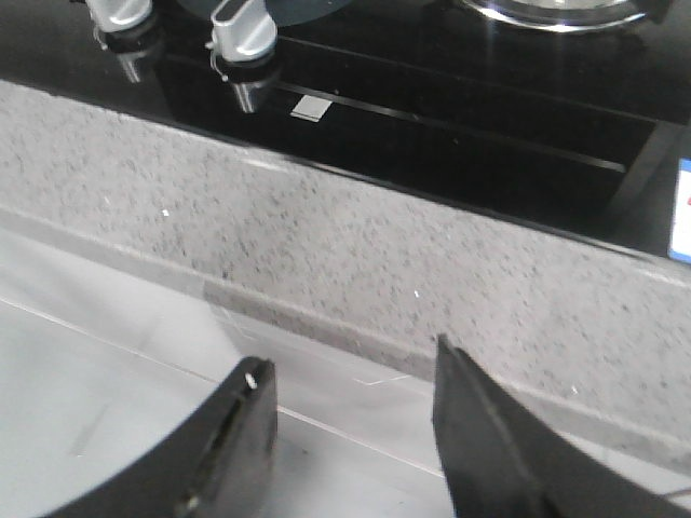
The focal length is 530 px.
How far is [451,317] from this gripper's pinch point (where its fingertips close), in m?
0.156

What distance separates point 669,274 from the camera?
26.8cm

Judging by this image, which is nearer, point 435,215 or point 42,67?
point 435,215

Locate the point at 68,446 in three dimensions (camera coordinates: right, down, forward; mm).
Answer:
(-476, 348, 934)

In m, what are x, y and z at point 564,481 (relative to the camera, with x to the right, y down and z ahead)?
(0.028, 0.029, 0.067)

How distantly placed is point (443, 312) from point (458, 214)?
0.194 feet

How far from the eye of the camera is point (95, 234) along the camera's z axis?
30.0 cm

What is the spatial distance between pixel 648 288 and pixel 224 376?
0.344 meters

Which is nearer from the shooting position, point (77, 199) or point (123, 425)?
point (77, 199)

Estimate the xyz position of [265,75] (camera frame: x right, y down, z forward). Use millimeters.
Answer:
(-50, -112, 348)

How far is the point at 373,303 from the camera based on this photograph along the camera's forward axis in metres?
0.270

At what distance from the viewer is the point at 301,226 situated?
0.966 feet

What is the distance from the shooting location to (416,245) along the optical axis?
11.20 inches

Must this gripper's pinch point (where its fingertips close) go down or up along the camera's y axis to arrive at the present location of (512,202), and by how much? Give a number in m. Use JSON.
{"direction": "up", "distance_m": 0.056}

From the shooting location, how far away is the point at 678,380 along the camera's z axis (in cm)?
24.3

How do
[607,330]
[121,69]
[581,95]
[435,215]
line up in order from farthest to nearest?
[121,69] > [581,95] > [435,215] > [607,330]

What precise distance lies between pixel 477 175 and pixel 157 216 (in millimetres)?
183

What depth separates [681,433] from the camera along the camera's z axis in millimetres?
233

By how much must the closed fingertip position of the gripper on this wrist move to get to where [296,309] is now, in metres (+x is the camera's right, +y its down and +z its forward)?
(-0.026, 0.000, 0.154)

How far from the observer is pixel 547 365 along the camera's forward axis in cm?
25.0

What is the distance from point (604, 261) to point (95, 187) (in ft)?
0.937

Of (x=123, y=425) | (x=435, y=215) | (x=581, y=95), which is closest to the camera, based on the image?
(x=435, y=215)

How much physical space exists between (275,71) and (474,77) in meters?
0.128

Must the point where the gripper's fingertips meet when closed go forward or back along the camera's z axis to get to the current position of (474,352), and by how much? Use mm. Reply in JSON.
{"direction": "forward", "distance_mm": 138}

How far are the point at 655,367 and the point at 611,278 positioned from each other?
4.6 centimetres

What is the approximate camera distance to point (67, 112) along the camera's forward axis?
1.141 ft

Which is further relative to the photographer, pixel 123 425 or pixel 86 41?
pixel 123 425
